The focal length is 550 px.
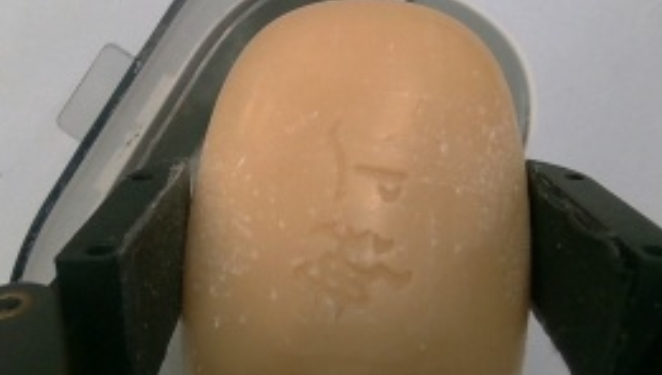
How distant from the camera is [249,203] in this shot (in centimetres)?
8.6

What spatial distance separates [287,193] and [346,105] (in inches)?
0.67

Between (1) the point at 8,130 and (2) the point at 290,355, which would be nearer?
(2) the point at 290,355

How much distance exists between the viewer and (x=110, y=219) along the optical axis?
0.262 ft

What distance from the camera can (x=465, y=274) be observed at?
0.083 m

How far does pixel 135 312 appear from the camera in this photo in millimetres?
76

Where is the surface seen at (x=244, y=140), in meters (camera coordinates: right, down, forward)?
(-0.014, -0.008, 0.090)

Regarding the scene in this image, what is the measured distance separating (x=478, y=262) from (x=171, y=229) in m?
0.050

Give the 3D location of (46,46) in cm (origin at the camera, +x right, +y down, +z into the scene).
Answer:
(-9.6, -4.8, 18.5)

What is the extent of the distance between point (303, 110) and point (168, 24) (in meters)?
0.047

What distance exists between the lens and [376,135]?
8.5 cm

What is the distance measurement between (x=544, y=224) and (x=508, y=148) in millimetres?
14

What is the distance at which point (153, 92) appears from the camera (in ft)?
0.438

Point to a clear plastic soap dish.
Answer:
(148, 100)

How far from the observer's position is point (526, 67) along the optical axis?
179 millimetres

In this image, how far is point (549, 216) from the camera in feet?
0.306

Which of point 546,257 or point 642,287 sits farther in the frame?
point 546,257

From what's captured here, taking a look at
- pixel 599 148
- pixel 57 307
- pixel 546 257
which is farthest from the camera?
pixel 599 148
